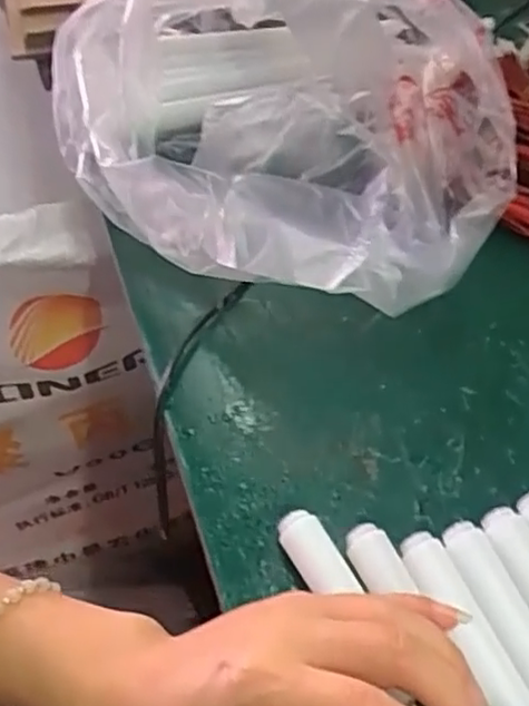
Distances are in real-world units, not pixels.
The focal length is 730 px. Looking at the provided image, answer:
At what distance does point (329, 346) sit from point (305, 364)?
0.02 meters

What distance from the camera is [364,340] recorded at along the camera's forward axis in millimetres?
416

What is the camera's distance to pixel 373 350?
41.3 cm

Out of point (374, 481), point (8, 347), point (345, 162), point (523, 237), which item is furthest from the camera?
point (8, 347)

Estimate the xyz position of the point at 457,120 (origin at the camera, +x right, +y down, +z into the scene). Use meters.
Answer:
(0.126, -0.151, 0.468)

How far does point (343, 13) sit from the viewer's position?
1.591 ft

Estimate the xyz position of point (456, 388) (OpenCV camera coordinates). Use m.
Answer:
(0.103, 0.019, 0.388)

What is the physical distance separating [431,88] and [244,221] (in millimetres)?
185

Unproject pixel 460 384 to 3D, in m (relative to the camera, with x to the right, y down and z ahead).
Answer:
(0.106, 0.017, 0.389)

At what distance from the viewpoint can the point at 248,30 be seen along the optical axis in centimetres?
55.9

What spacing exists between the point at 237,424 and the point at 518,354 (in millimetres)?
161

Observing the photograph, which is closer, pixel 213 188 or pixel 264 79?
pixel 213 188

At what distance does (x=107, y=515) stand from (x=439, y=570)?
73.7 centimetres

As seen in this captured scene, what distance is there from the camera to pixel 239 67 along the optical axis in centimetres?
54.8

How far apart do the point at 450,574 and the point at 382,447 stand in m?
0.08

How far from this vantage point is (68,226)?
562 millimetres

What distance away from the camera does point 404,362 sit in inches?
15.90

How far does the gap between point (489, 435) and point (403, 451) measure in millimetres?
45

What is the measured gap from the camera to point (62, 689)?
28.7cm

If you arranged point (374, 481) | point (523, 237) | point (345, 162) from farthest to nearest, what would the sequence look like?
point (523, 237) → point (345, 162) → point (374, 481)

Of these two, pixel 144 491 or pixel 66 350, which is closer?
pixel 66 350

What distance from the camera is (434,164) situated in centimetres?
40.2

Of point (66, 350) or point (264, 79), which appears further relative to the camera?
point (66, 350)
